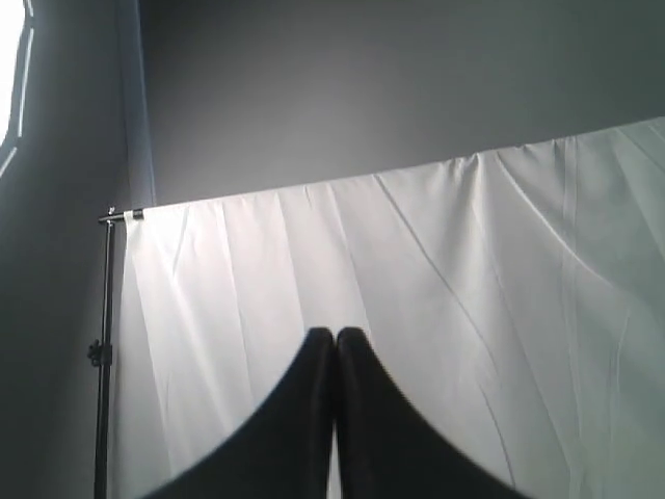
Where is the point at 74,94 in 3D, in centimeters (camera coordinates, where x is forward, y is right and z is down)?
(122.3, -60.8, -31.2)

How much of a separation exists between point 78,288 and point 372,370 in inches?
43.77

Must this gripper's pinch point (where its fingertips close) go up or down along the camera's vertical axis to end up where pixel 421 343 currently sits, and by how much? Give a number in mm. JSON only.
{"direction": "down", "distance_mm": 180}

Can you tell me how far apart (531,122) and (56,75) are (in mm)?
1086

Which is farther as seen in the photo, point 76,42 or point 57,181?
point 76,42

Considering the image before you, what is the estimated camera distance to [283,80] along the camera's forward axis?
1.396 metres

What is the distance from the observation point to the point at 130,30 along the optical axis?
154.0cm

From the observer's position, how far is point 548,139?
1.179 m

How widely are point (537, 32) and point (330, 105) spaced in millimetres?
546

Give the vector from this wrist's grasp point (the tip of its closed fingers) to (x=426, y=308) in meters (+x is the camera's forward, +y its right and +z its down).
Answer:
(0.831, 0.175, 0.121)

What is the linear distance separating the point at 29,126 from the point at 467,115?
0.961 meters

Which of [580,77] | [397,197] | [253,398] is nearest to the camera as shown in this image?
[253,398]

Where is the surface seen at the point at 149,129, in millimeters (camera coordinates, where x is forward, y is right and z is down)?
(1417, -502, -266)

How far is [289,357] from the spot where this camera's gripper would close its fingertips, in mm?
854

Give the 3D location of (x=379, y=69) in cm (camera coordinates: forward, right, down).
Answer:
(135.1, 12.8, -41.3)

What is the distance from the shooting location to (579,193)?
1.006m

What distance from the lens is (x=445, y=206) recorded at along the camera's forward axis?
1.029 metres

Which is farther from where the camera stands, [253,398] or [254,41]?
[254,41]

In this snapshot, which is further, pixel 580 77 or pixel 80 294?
pixel 580 77

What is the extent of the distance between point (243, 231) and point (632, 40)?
3.357 feet

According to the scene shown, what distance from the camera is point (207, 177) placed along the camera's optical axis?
1.314 meters

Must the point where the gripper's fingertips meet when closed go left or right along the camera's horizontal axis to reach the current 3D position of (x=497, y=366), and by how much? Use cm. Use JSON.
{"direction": "right", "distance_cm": 28.5}

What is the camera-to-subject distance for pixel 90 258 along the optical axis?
44.58 inches

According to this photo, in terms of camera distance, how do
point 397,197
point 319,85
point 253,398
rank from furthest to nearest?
point 319,85
point 397,197
point 253,398

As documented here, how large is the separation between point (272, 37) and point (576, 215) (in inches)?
37.05

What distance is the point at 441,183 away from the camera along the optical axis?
3.444 feet

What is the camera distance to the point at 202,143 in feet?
4.479
